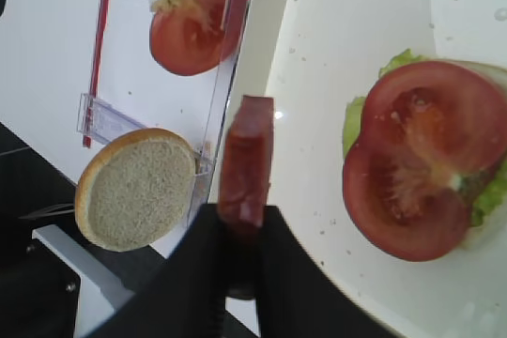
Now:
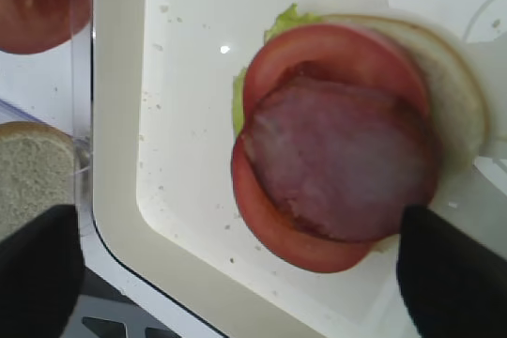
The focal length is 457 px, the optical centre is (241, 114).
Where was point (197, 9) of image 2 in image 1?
[320, 52]
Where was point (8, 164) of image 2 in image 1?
[149, 161]
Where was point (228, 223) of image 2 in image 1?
[323, 229]
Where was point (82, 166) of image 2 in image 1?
[197, 173]
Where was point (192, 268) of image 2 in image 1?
hidden
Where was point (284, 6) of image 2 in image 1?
[399, 50]
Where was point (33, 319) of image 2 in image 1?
on the gripper
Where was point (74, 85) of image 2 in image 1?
[199, 108]
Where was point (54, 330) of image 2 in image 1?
on the gripper
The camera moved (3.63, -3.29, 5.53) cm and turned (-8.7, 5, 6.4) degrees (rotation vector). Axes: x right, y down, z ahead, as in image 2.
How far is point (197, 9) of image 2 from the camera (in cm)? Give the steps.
Match in image 1: (320, 52)
Lens distortion: small
With the camera's turn undone = (320, 52) rotated by (8.7, -5, -6.4) degrees = (270, -26)
Disparity in x = 270 - 197 = 73 px
Pixels from centre = 270 - 241 = 29 px
Depth = (focal length * move right - pixels from centre * move ahead) / disparity = (457 * 3.63 - 29 * 5.53) / 73 = (1658.91 - 160.37) / 73 = 1498.54 / 73 = 20.5 cm
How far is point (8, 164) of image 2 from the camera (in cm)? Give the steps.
Match in image 1: (149, 161)
Lens distortion: small
With the camera's turn undone = (149, 161) rotated by (8.7, -5, -6.4) degrees = (109, 104)
Disparity in x = 109 - 8 = 101 px
Pixels from centre = 109 - 241 = -132 px
Depth = (focal length * move right - pixels from centre * move ahead) / disparity = (457 * 3.63 - (-132) * 5.53) / 101 = (1658.91 - (-729.96)) / 101 = 2388.87 / 101 = 23.7 cm
